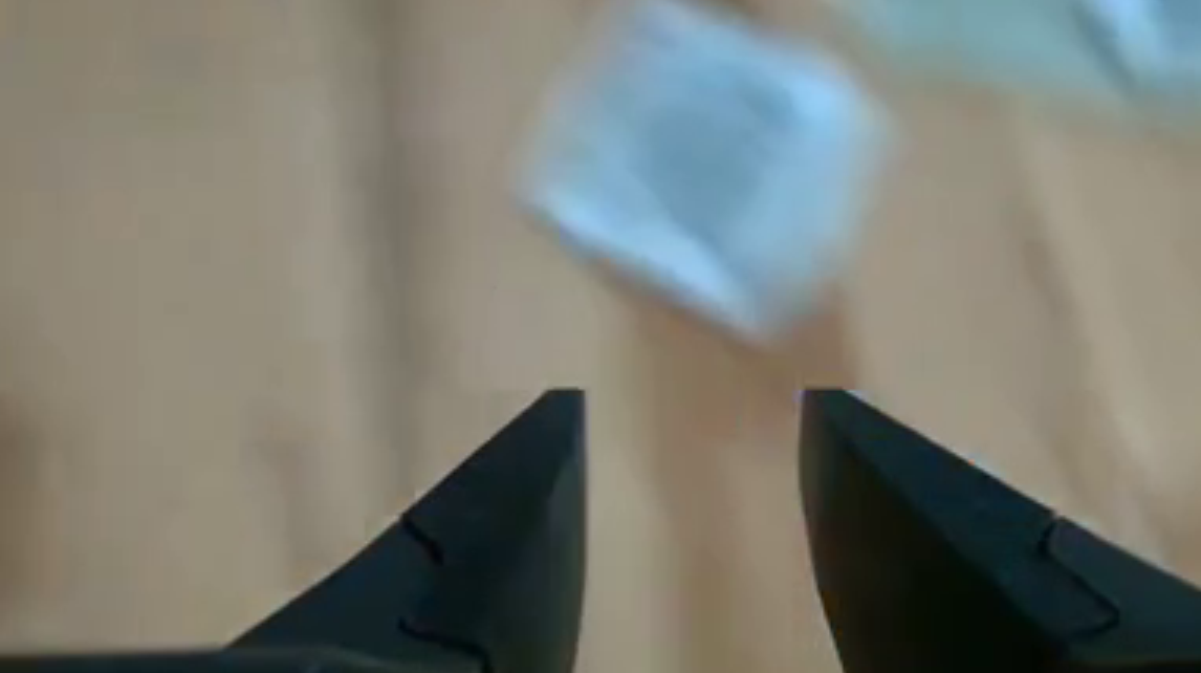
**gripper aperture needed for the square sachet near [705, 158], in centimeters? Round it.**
6 centimeters

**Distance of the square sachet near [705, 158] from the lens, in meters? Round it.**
0.20 meters

